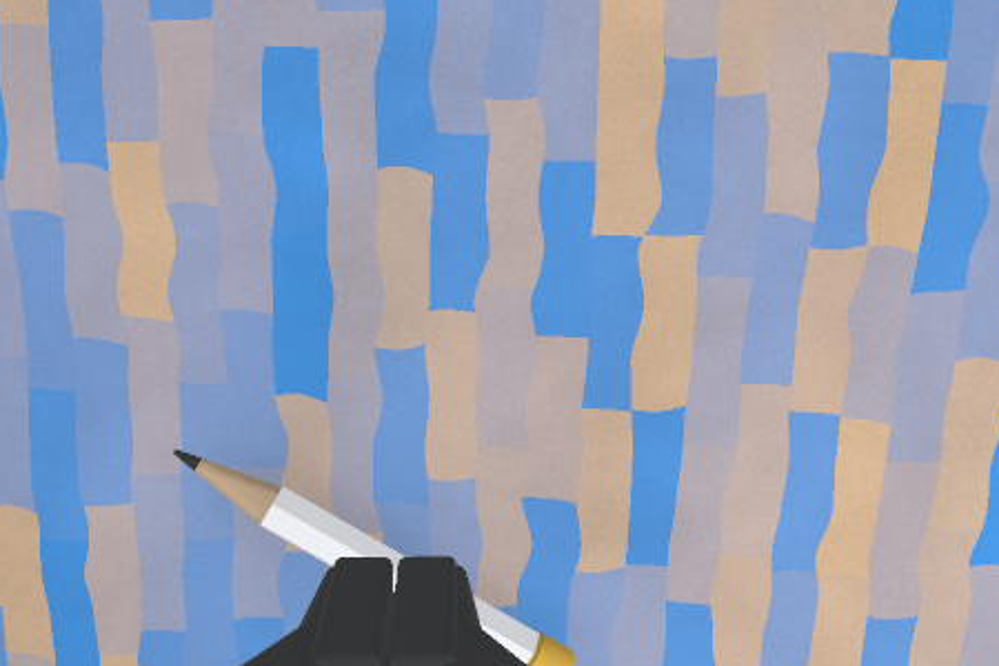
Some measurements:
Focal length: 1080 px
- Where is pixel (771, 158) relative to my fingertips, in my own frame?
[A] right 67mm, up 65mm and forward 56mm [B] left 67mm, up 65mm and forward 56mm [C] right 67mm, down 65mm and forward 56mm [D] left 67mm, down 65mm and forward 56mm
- A
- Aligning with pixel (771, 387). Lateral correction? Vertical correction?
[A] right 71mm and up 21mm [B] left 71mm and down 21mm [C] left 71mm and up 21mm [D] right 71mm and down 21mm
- A
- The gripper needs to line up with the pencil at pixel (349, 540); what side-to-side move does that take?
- Left 12mm
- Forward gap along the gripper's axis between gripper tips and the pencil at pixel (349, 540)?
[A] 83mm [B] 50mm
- B
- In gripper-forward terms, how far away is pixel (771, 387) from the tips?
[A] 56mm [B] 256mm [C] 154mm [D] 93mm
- A
